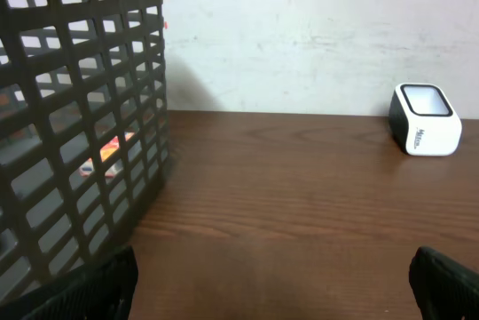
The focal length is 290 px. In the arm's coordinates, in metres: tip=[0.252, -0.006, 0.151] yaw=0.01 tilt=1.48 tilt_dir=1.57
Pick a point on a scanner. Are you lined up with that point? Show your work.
Scanner: pixel (426, 120)
Spot straight below the gripper: below the picture
Offset right in the picture ~ 0.249 m
Offset up in the picture ~ 0.356 m
Picture right, in the arm's axes = (cos(yaw), sin(yaw)) = (cos(0.01), sin(0.01)) = (1.000, 0.010)
Picture up, in the arm's axes = (-sin(yaw), cos(yaw)) = (-0.010, 1.000)
Move = offset right * picture right + offset up * picture up = 0.249 * (1.000, 0.010) + 0.356 * (-0.010, 1.000) = (0.245, 0.358) m
Target = tip + move = (0.252, -0.006) + (0.245, 0.358) = (0.497, 0.352) m
Length of the move = sqrt(0.245**2 + 0.358**2) = 0.434 m
Lined up (within 0.02 m)? 0.434 >= 0.02, so no
